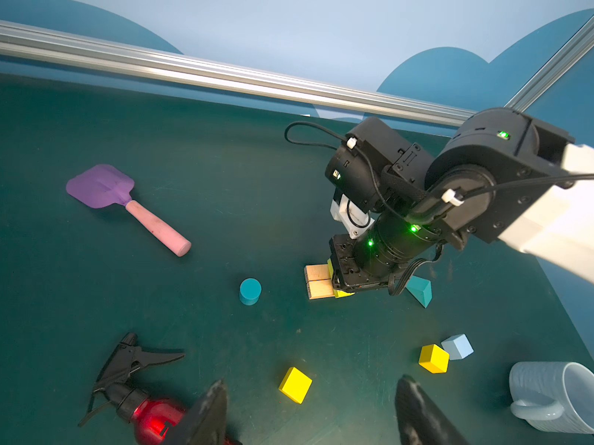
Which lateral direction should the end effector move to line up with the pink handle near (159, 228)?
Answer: left
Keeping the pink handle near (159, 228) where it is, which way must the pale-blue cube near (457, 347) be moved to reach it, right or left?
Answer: left
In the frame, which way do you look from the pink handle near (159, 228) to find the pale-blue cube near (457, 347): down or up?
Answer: down
